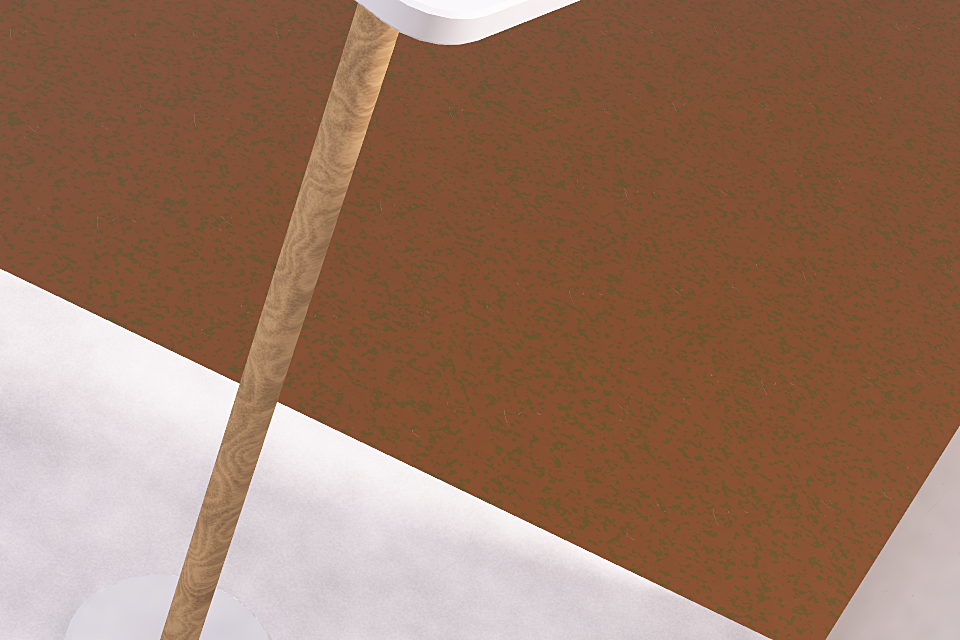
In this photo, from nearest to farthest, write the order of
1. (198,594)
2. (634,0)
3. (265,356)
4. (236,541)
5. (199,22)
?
(265,356) → (198,594) → (236,541) → (199,22) → (634,0)

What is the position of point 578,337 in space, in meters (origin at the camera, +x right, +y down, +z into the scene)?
(0.103, 0.018, 2.149)

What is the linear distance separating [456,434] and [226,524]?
141.1 centimetres

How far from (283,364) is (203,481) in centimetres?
15.9

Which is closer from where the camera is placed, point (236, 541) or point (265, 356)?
point (265, 356)

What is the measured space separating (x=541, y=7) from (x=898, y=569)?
28.3cm

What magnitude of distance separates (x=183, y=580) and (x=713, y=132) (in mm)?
2005

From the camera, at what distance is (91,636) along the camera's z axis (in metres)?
0.609

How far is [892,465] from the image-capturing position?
2146mm

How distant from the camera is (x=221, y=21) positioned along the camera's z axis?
7.842 ft

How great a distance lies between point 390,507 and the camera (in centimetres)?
69.8

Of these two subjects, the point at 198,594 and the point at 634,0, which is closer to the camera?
the point at 198,594

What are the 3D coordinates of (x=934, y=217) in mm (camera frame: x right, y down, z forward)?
(564, -127, 2541)

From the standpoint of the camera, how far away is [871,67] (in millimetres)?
2781

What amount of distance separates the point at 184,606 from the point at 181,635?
1.2 cm

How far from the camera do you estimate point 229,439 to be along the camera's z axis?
0.551 metres

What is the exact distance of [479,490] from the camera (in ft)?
6.333

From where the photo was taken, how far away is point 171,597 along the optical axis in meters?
0.629

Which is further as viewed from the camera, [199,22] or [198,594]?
[199,22]

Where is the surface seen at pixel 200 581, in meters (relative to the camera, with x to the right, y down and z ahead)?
(-0.080, 0.075, 0.585)

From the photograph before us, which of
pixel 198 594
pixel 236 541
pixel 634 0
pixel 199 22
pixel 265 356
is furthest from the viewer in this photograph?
pixel 634 0

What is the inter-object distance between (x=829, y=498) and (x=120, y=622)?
153.4 cm

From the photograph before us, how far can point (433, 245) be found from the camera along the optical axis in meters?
2.192
